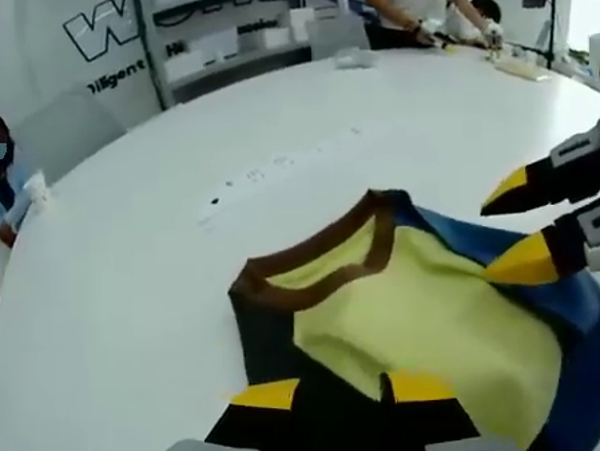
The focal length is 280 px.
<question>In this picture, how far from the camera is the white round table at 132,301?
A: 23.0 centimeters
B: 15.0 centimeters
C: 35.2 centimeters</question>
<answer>A</answer>
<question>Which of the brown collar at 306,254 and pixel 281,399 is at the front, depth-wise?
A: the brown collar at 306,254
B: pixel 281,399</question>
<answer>B</answer>
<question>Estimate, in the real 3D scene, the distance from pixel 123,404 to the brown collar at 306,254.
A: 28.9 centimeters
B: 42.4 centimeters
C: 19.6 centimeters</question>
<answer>C</answer>
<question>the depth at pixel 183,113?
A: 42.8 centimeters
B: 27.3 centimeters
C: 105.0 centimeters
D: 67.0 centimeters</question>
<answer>D</answer>
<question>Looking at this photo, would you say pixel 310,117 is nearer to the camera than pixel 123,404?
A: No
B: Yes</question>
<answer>A</answer>
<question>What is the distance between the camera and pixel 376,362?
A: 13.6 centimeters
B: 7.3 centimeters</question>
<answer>A</answer>
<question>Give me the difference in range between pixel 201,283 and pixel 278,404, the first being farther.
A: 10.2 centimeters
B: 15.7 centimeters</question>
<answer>B</answer>
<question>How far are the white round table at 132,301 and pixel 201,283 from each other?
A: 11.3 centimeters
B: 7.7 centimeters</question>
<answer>B</answer>
